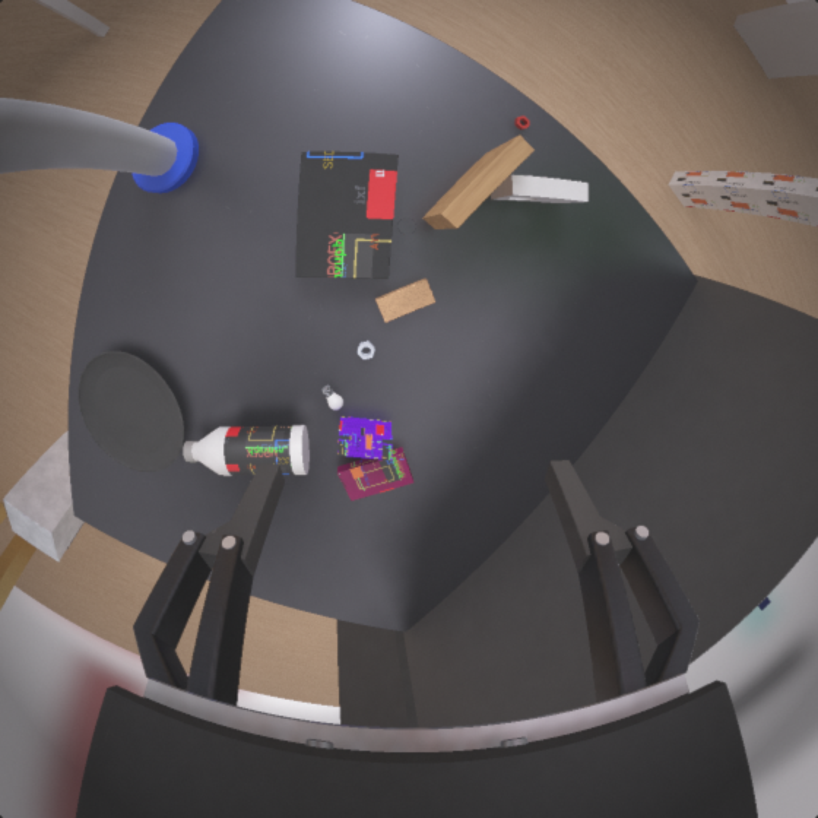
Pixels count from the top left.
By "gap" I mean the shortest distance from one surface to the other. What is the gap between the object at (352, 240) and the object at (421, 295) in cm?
2.0 centimetres
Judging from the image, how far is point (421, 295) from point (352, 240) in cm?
10.5 centimetres
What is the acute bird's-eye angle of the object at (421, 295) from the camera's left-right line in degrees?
22 deg
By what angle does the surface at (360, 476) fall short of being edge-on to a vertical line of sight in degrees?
90 deg
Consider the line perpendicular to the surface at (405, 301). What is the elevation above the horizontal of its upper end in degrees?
90 deg
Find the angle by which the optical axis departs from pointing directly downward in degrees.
29 deg
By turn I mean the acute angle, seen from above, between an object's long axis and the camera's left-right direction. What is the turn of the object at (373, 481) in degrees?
16 deg
